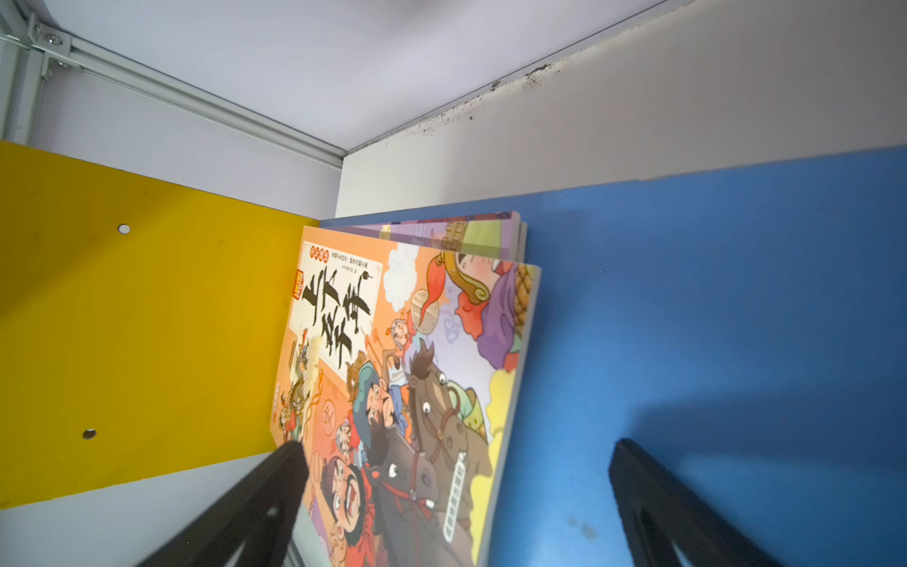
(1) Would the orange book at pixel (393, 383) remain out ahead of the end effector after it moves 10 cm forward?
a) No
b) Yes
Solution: a
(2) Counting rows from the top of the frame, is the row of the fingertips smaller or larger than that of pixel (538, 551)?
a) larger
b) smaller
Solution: b
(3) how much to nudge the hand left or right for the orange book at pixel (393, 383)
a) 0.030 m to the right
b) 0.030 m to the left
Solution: b
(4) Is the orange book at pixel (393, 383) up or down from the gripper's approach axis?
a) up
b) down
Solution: b
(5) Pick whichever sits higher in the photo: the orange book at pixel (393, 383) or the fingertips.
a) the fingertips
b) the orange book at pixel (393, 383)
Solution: b
